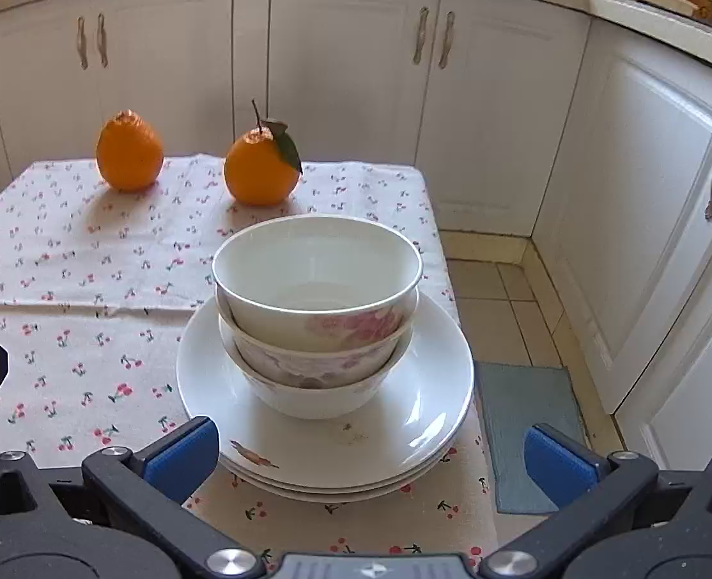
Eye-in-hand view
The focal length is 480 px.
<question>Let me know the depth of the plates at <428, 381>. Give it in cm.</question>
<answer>about 30.5 cm</answer>
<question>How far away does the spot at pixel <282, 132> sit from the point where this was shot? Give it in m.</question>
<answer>about 0.444 m</answer>
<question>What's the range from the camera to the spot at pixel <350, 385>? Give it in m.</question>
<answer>about 0.236 m</answer>
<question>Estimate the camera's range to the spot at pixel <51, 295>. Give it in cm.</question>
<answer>about 37.0 cm</answer>
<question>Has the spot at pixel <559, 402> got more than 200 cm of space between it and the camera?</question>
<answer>no</answer>
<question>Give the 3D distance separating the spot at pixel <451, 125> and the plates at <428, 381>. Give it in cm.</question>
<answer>about 97.5 cm</answer>
